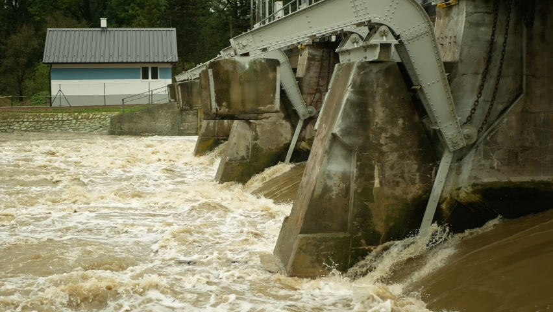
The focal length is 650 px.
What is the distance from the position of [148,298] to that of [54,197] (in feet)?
23.1

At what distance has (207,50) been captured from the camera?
2223 inches

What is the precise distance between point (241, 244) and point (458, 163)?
129 inches

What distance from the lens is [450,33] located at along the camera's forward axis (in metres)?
7.78

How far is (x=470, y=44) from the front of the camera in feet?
24.7

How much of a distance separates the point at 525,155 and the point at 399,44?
195 centimetres

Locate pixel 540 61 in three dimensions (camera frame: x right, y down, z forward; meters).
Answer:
(3.03, -1.08, 7.47)

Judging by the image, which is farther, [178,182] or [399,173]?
[178,182]

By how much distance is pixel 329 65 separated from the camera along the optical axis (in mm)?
14938

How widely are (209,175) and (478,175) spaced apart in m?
10.5

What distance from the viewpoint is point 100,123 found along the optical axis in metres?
35.1

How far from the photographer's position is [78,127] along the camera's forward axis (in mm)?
34844

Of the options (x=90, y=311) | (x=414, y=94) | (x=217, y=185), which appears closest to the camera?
(x=90, y=311)

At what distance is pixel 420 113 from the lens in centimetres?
769

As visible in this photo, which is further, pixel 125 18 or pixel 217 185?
pixel 125 18

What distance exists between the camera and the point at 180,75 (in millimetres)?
28875

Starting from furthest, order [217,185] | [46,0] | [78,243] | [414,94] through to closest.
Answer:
[46,0], [217,185], [78,243], [414,94]

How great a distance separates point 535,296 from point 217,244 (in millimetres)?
4714

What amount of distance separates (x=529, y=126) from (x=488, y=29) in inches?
47.9

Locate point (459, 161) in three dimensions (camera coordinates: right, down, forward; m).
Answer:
(2.14, 0.06, 7.61)

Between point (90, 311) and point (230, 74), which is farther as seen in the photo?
point (230, 74)

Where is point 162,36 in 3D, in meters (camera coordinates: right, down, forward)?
(-7.60, -7.95, 43.44)

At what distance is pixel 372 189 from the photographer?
7434 mm
